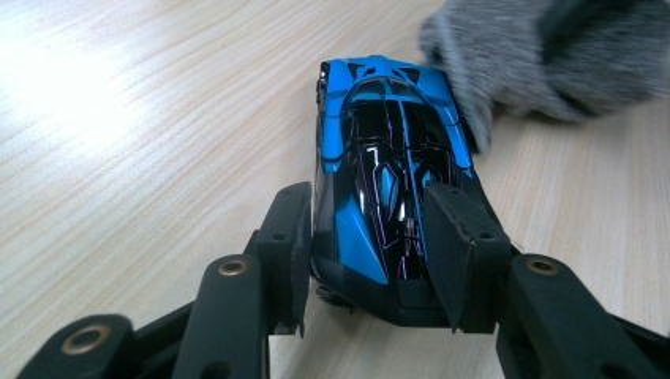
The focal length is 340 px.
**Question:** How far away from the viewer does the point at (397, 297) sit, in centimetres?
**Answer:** 8.1 centimeters

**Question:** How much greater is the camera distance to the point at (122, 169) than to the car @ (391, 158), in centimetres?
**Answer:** 4.6 centimeters

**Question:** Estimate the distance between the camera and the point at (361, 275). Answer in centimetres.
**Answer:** 8.3 centimeters

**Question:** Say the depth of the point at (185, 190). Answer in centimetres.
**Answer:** 14.8 centimeters

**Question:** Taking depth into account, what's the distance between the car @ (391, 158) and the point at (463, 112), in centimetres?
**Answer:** 7.5 centimeters

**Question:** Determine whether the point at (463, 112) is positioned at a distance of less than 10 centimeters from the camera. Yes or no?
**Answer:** No

